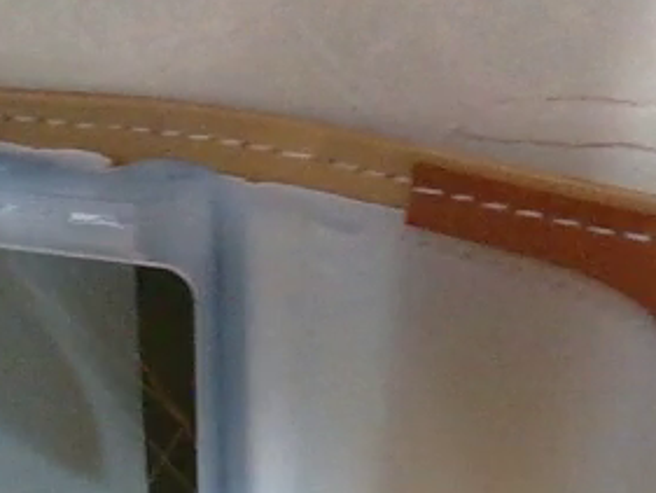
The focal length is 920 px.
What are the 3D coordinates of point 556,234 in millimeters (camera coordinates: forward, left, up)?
(80, -20, 1)

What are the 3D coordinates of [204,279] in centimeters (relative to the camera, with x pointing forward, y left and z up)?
(8.7, 1.2, -0.3)

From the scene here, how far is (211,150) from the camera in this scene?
0.089 m

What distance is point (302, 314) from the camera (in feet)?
0.295

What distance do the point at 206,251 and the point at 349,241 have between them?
1.3cm

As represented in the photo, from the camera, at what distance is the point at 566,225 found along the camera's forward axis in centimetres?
7.9

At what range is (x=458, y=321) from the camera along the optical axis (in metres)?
0.084

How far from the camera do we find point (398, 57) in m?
0.087

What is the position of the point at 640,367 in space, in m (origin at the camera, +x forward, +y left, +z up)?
(0.079, -0.028, -0.011)

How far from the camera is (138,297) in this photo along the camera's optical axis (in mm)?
87

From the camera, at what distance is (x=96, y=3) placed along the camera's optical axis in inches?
3.51

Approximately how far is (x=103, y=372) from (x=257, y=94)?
0.101ft

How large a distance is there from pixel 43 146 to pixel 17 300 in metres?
0.015

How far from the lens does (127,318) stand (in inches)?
3.45

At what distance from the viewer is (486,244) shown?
82mm

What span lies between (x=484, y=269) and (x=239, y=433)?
32mm
